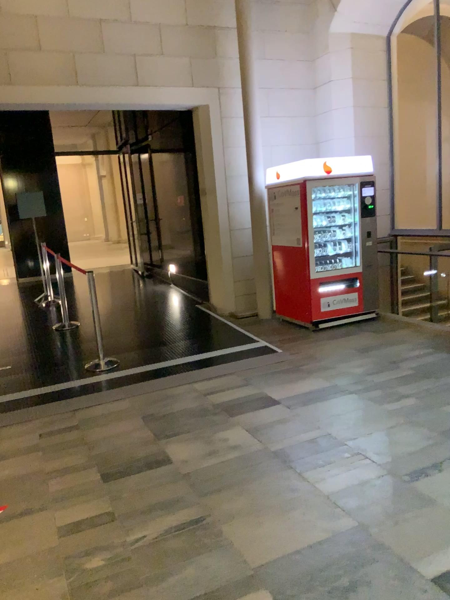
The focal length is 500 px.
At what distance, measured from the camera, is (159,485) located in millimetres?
2938

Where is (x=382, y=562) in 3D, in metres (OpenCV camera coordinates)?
(0.69, 1.17, 2.17)

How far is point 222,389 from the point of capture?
4.44 metres

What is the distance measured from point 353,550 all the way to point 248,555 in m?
0.48

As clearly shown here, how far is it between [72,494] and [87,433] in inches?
32.6

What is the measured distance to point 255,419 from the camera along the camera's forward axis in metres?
3.74

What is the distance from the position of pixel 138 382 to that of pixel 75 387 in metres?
0.60

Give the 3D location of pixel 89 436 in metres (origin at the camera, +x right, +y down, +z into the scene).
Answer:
(-0.99, 1.05, 3.67)

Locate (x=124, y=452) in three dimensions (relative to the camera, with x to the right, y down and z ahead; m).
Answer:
(-0.68, 1.08, 3.38)

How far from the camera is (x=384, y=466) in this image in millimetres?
2916

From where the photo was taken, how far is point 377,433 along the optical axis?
10.9ft

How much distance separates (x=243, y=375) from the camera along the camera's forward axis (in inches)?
187

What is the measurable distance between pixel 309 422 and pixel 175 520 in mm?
1358

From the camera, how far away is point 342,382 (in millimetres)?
4328

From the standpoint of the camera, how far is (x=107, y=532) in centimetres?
254

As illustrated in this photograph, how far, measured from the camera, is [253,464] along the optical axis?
309 cm

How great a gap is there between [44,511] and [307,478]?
148 cm
